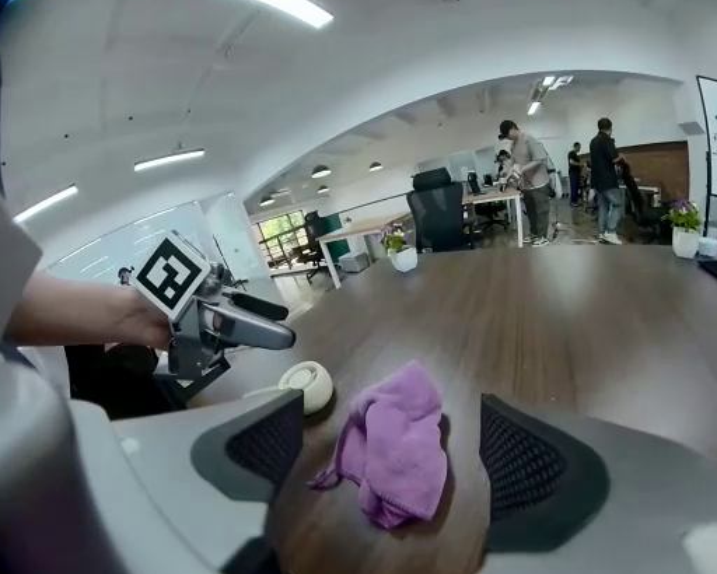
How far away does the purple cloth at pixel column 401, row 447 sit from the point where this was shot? Somewhere near 14.5 centimetres.
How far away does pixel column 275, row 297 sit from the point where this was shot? Somewhere near 378.2 centimetres.
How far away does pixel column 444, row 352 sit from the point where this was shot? Somewhere near 28.6 centimetres.
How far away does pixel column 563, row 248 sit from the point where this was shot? Somewhere near 42.9 centimetres.
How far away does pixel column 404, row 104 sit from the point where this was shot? Somewhere near 216.0 centimetres.
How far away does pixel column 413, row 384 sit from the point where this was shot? Somewhere near 19.1 centimetres.
